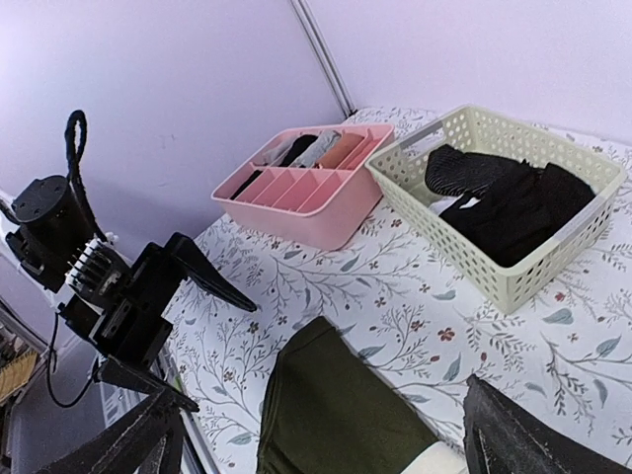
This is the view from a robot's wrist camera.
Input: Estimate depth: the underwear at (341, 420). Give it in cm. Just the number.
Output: 29.1
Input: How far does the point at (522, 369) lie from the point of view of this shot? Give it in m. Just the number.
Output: 0.253
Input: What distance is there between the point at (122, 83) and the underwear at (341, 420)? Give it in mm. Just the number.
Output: 718
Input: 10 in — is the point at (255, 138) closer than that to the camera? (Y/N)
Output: N
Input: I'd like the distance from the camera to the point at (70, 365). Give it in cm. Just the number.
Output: 56.7
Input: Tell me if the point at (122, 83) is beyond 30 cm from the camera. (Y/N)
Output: Y
